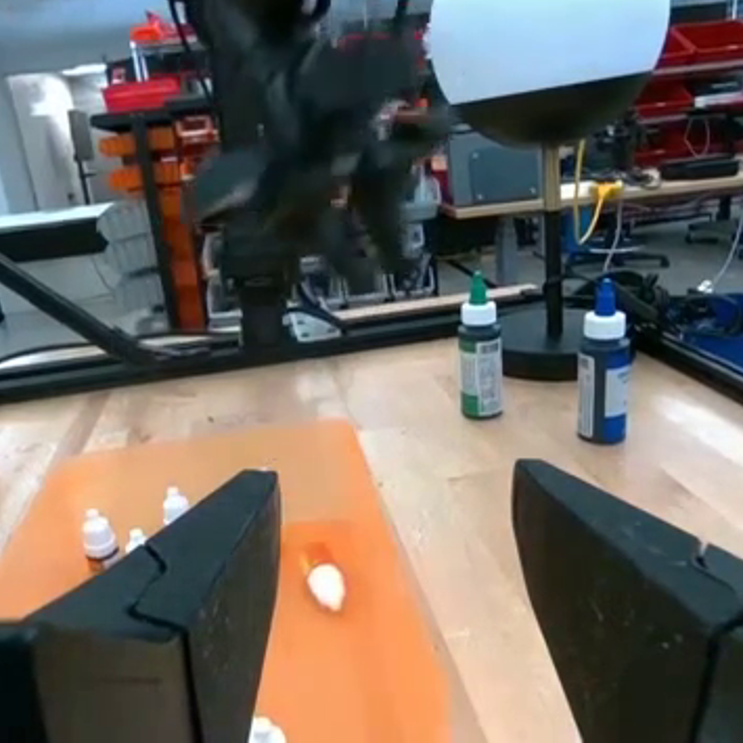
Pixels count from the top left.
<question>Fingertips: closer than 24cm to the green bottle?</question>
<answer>nope</answer>
